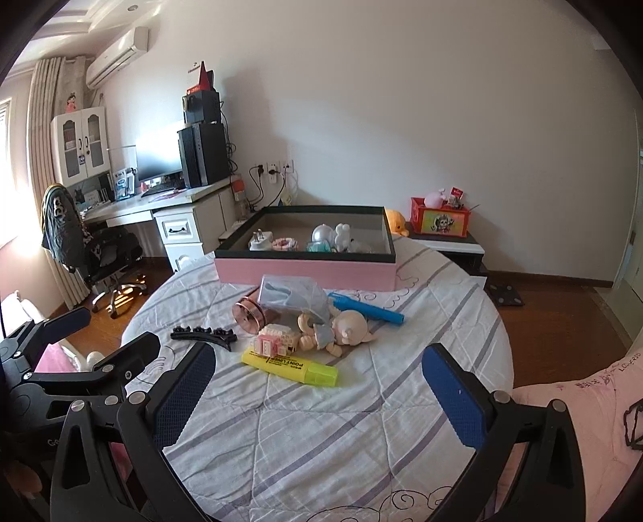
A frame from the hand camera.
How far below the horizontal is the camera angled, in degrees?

28

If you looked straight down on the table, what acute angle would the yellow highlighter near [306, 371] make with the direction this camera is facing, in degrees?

70

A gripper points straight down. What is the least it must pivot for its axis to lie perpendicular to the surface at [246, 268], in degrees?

88

